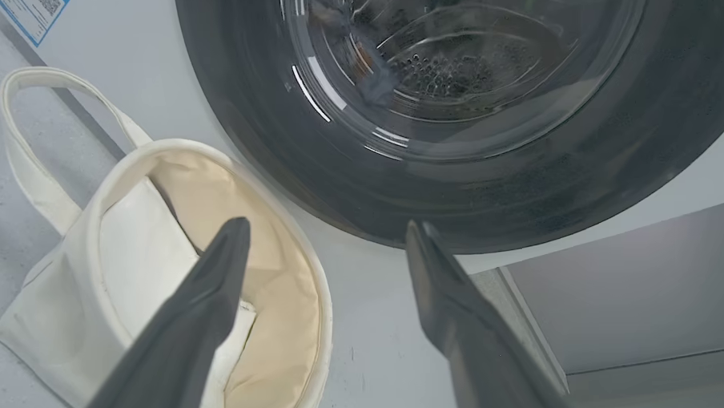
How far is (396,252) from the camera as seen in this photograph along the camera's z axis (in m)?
0.509

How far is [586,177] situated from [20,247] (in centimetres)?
59.0

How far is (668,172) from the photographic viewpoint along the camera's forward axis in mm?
341

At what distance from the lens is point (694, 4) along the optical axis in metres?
0.295

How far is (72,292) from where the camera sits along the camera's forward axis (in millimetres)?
294

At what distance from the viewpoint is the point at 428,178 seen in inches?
16.59

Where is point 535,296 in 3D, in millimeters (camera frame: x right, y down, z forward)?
(664, 355, 1558)

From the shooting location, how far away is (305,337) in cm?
48.1

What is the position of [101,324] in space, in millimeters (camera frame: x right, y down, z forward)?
(-196, 91, 285)

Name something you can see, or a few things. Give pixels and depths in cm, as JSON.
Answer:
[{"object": "clothes", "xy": [369, 71], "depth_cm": 47.7}]

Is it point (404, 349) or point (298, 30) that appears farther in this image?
point (404, 349)

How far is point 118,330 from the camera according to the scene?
0.918 feet

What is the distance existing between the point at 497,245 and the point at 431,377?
82.4 cm

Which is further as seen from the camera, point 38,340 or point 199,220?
point 199,220

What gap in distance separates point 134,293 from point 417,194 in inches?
12.95

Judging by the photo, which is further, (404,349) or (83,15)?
(404,349)

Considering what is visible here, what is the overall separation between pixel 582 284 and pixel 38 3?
1.671 meters

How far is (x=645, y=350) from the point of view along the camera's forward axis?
1550mm
